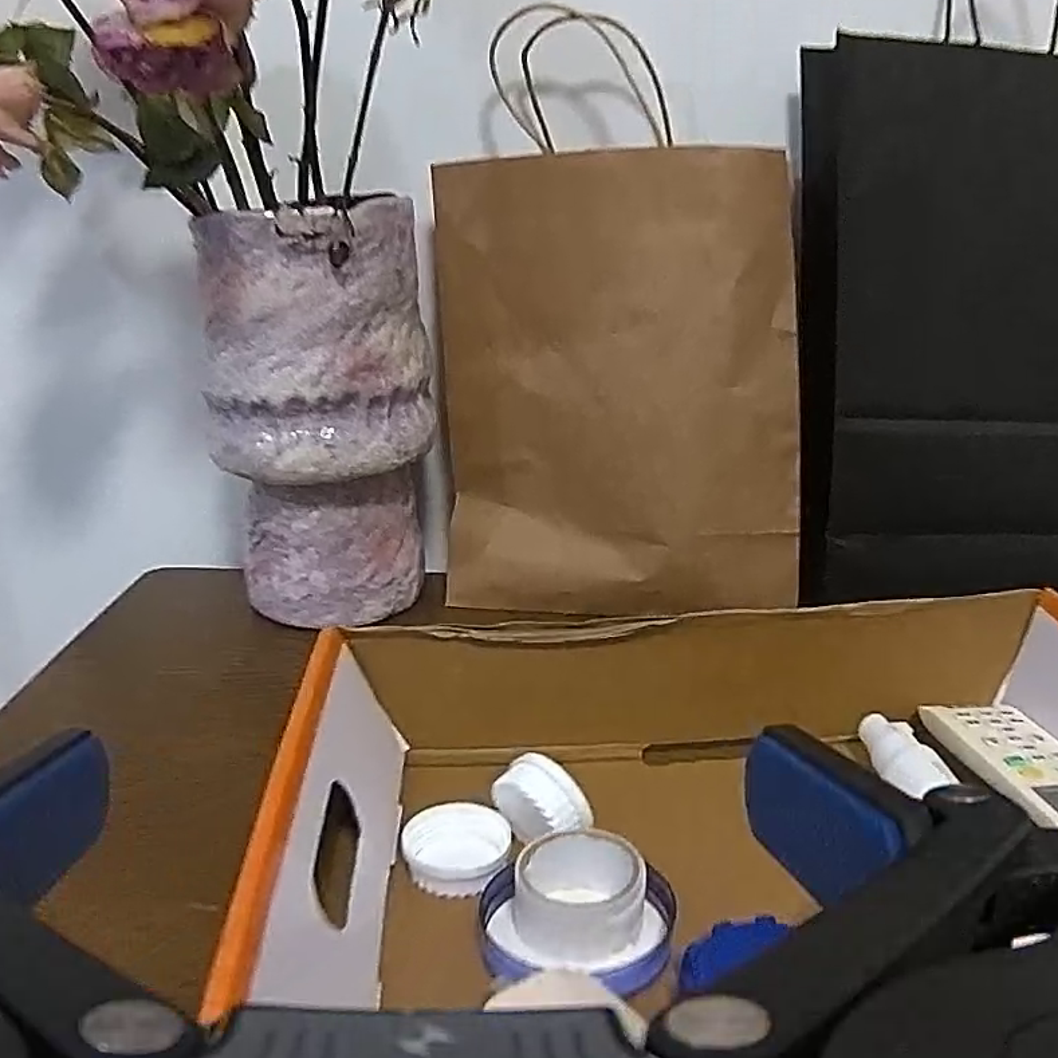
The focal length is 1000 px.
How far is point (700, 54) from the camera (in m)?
0.55
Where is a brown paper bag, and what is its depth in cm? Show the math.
Position in the image: (614, 373)
Opposite edges: (438, 314), (792, 302)
Apparent span = √((792 - 438)² + (314 - 302)²) = 354 px
Actual span ≈ 20.7 cm
Depth = focal length × actual span / apparent span = 1000 × 20.7 / 354 = 58.5 cm
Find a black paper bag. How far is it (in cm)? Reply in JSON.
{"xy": [1019, 319], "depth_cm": 45.8}
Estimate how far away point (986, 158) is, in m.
0.44
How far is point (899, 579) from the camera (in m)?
0.51
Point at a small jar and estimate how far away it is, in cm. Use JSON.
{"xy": [581, 887], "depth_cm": 31.6}
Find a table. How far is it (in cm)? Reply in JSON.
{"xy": [125, 665], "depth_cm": 55.0}
